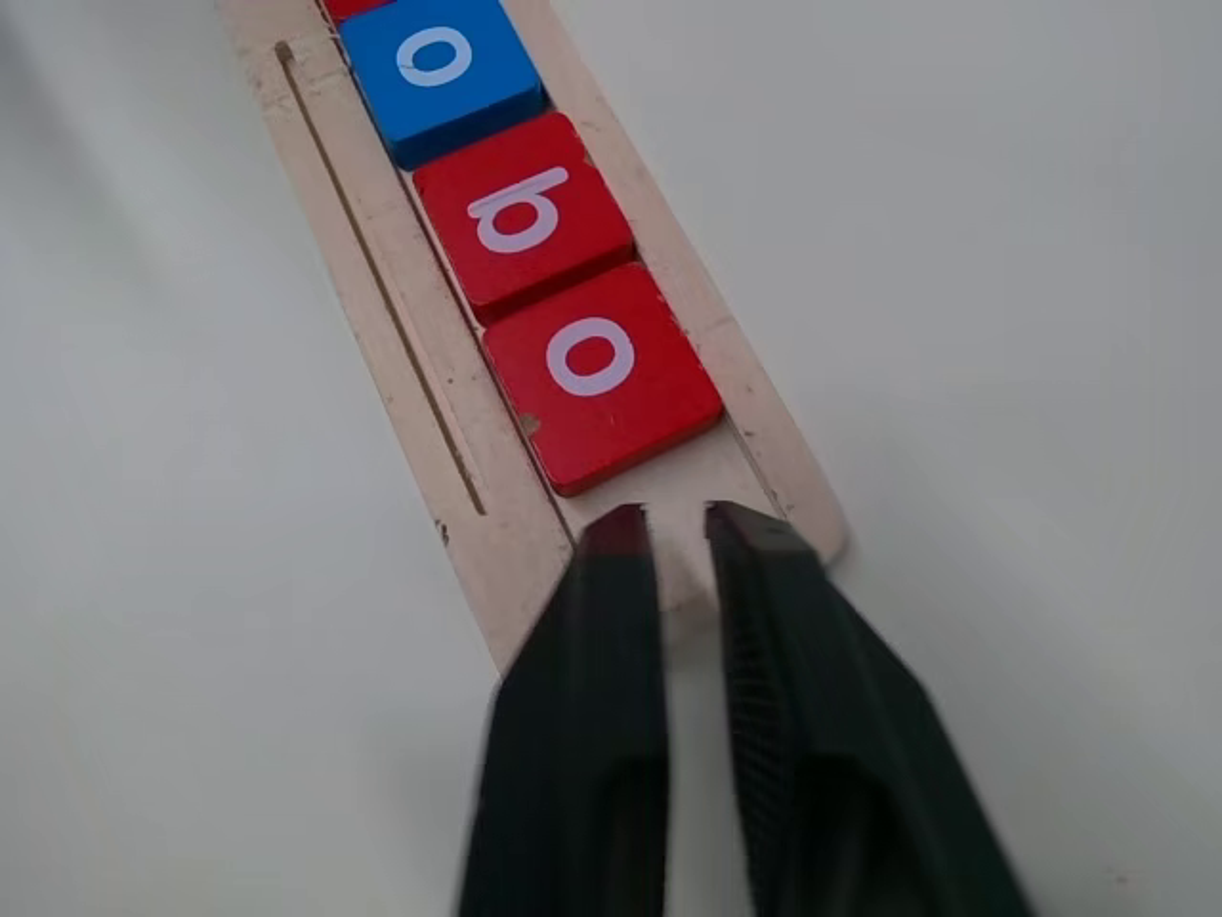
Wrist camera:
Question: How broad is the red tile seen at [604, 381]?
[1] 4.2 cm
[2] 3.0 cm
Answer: 2

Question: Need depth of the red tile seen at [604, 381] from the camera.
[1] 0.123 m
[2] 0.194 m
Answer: 1

